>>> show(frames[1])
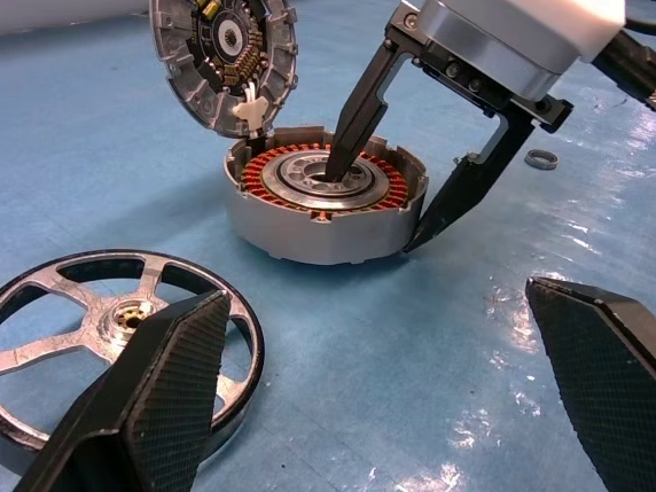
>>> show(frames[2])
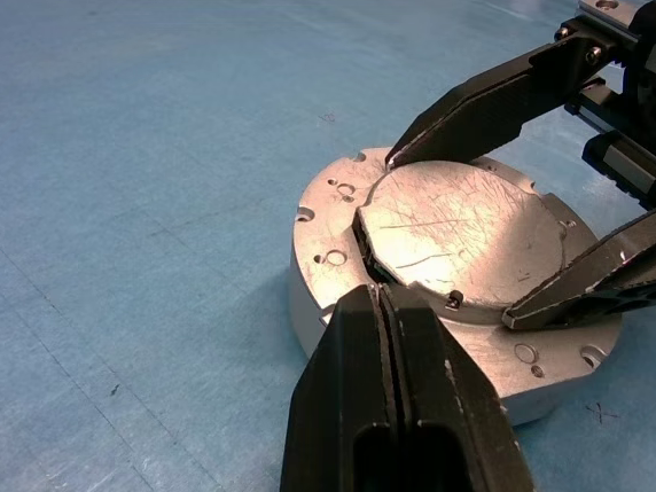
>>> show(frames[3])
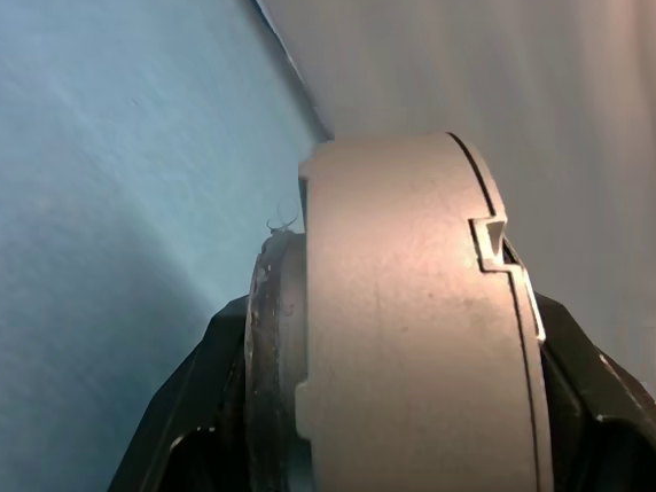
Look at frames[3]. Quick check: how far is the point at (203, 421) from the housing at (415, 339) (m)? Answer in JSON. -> {"result_m": 0.031}
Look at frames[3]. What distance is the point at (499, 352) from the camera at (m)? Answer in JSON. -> {"result_m": 0.062}
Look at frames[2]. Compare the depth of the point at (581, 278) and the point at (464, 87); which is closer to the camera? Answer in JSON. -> {"result": "point at (581, 278)"}
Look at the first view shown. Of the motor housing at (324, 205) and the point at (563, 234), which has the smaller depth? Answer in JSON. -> {"result": "motor housing at (324, 205)"}
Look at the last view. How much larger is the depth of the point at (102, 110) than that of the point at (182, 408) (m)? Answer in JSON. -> {"result_m": 0.107}
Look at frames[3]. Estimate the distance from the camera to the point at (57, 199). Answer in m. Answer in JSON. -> {"result_m": 0.133}
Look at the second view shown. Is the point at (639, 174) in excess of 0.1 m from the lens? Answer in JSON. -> {"result": true}
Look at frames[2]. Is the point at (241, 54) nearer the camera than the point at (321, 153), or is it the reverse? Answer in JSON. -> {"result": "point at (321, 153)"}
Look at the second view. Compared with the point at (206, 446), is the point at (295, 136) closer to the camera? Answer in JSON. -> {"result": false}
